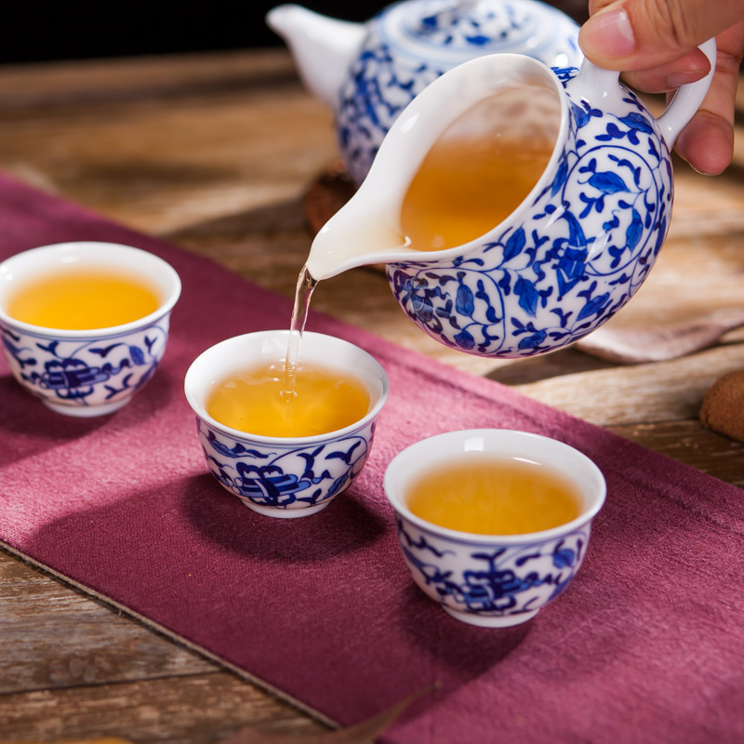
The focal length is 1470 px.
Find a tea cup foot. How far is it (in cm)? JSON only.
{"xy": [490, 617], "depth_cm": 43.2}
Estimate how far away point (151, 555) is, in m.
0.460
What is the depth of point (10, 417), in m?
0.532
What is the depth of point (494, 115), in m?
0.482
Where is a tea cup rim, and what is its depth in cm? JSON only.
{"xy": [489, 538], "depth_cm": 40.5}
